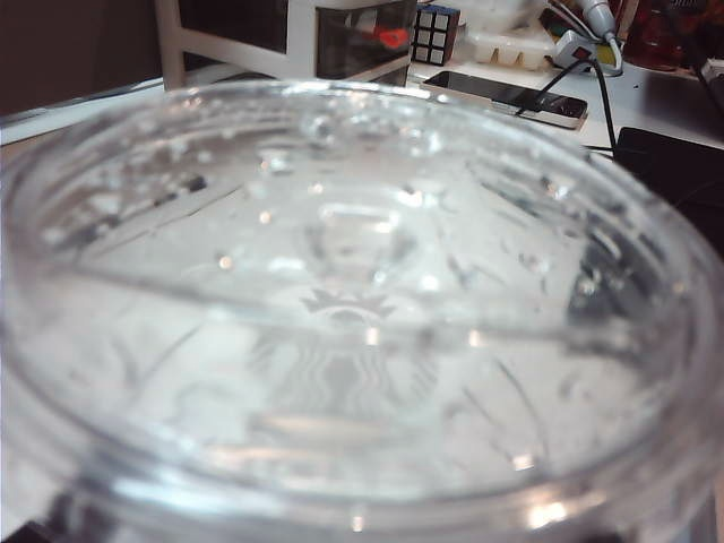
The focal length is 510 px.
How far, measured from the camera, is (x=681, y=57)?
0.749m

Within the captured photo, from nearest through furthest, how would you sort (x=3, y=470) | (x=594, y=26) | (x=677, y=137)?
(x=3, y=470) → (x=677, y=137) → (x=594, y=26)

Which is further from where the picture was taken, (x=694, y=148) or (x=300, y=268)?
(x=694, y=148)

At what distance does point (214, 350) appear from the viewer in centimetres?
22.2

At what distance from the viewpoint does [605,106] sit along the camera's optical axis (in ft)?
1.804

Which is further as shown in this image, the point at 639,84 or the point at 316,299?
the point at 639,84

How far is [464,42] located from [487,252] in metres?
0.458

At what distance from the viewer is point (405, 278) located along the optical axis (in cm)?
27.8

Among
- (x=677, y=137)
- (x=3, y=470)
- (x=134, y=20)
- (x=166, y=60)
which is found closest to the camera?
(x=3, y=470)

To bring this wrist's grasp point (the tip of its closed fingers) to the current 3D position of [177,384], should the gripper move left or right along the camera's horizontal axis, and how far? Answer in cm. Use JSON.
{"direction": "left", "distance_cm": 6.9}

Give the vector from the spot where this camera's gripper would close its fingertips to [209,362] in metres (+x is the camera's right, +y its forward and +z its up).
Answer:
(-0.059, 0.122, 0.000)

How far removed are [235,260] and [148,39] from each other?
222 millimetres

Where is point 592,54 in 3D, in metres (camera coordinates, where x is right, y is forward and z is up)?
(0.280, 0.656, 0.277)

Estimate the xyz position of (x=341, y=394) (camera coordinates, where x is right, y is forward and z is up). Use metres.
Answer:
(-0.012, 0.209, -0.050)

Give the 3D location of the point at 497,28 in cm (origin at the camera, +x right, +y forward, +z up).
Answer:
(16.0, 65.6, 31.0)

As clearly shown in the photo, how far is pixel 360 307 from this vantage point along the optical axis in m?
0.254

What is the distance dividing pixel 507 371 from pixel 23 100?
0.341m

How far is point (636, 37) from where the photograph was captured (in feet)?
2.518

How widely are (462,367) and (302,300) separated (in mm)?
84

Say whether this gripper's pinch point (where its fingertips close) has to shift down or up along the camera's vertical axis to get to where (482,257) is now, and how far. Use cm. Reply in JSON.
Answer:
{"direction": "up", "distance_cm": 4.7}

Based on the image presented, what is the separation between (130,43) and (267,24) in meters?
0.113

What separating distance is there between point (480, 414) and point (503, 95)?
16.16 inches

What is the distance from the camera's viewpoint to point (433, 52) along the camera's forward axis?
63.5 centimetres

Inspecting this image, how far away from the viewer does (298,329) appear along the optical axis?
234 mm

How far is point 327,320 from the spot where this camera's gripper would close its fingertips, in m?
0.147

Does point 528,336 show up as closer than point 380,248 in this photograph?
Yes

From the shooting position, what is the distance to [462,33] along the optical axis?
2.162ft
